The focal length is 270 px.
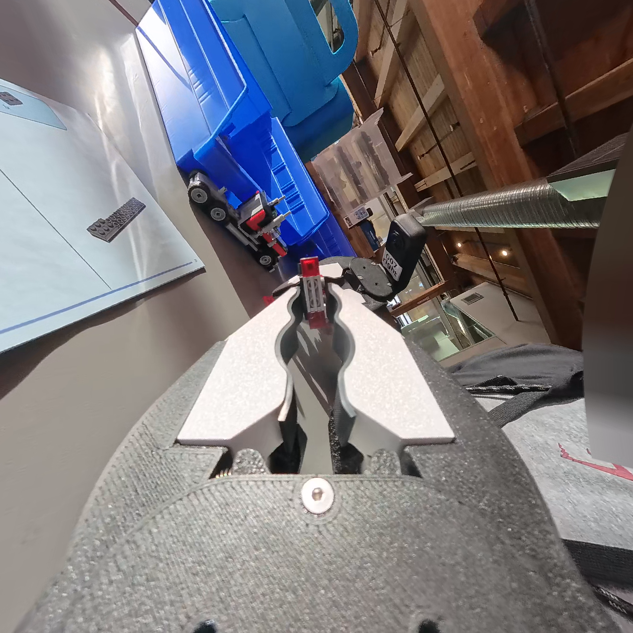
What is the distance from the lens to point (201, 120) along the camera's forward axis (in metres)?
0.262

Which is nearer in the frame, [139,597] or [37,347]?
[139,597]

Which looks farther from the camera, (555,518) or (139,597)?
(555,518)

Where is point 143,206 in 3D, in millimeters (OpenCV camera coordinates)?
(-126, -80, 193)

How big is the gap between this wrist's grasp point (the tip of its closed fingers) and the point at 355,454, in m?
0.193

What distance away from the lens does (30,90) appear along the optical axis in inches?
6.10

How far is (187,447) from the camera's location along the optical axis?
0.063m

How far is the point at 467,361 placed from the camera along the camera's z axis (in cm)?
35.6

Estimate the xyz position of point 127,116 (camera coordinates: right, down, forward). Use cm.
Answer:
(-16.7, -17.6, 23.5)

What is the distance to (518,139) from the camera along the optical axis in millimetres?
3160

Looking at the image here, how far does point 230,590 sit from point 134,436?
4.2cm

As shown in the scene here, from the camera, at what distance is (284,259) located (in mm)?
465

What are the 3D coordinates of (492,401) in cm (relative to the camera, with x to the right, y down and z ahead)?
(17.6, 8.5, 26.6)

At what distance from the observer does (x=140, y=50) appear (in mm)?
343

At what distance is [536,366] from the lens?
0.293 metres

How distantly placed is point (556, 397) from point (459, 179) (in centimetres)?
596.0

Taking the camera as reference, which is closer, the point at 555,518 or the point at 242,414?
the point at 242,414

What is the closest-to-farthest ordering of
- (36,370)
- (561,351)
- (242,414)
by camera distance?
(242,414)
(36,370)
(561,351)

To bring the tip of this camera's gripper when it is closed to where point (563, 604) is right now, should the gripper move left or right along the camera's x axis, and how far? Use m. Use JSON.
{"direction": "right", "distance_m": 0.037}

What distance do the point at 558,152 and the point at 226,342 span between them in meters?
4.546

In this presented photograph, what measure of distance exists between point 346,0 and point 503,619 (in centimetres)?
79.4

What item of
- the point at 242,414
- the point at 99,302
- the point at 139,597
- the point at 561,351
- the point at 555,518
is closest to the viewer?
the point at 139,597

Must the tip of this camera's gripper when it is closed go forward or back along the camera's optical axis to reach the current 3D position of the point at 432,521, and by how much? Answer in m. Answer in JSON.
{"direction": "back", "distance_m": 0.105}

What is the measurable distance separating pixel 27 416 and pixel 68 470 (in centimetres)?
2.2

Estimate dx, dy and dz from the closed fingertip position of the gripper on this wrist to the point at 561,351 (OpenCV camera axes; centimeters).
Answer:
(28.3, 5.7, 15.5)

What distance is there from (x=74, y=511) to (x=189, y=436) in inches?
2.47

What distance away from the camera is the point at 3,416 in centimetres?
8.3
